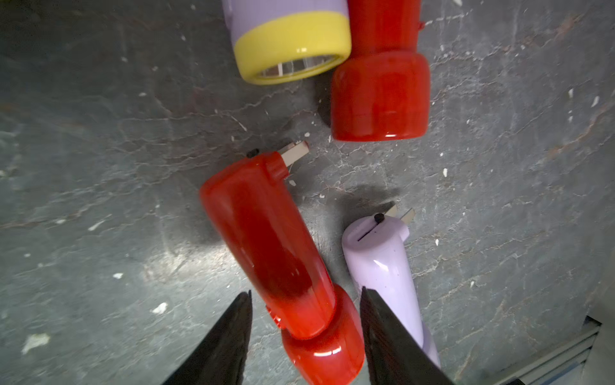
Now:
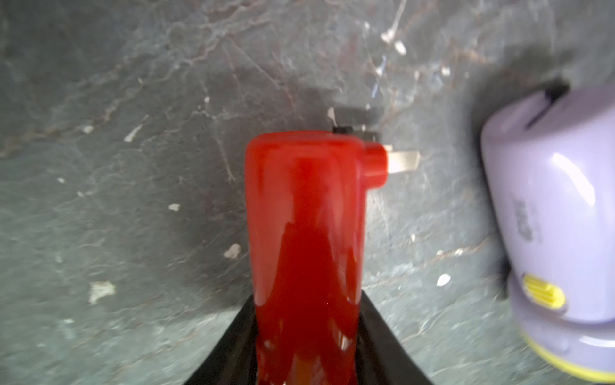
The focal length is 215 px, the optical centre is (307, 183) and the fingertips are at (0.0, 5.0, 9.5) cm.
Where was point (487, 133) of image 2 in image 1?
[344, 236]
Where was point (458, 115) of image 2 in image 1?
[331, 220]
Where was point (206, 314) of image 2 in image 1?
[129, 360]
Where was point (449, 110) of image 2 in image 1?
[325, 218]
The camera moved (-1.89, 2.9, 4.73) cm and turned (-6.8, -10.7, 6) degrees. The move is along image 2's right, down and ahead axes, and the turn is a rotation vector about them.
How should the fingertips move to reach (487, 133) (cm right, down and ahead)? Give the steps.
Match in image 1: (344, 236)
Lens distortion: small
Corrected for the turn = (344, 236) rotated by (6.8, 10.7, -6) degrees = (390, 205)
Disparity in x = 390 - 487 = -97 px
Pixels from centre = 390 - 307 = 83 px
Depth = (focal length * move right - pixels from centre * move ahead) / disparity = (215 * (-1.89) - 83 * 4.73) / (-97) = (-406.35 - 392.59) / (-97) = -798.94 / (-97) = 8.2 cm
Right of the camera = (x - centre x) * depth / focal length = (487 - 307) * 8.2 / 215 = 6.9 cm
Down from the camera = (y - centre y) * depth / focal length = (133 - 183) * 8.2 / 215 = -1.9 cm
Offset = (right, down, depth) - fingertips = (6.9, -1.9, 8.2) - (0.0, 5.0, 9.5) = (6.9, -6.9, -1.3) cm
Between the fingers? no
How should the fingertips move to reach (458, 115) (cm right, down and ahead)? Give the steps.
Match in image 1: (331, 220)
Lens distortion: small
Corrected for the turn = (331, 220) rotated by (6.8, 10.7, -6) degrees = (375, 190)
Disparity in x = 375 - 458 = -83 px
Pixels from centre = 375 - 307 = 68 px
Depth = (focal length * move right - pixels from centre * move ahead) / disparity = (215 * (-1.89) - 68 * 4.73) / (-83) = (-406.35 - 321.64) / (-83) = -727.99 / (-83) = 8.8 cm
Right of the camera ≈ 6.2 cm
Down from the camera ≈ -2.6 cm
Offset = (right, down, depth) - fingertips = (6.2, -2.6, 8.8) - (0.0, 5.0, 9.5) = (6.2, -7.6, -0.7) cm
Between the fingers? no
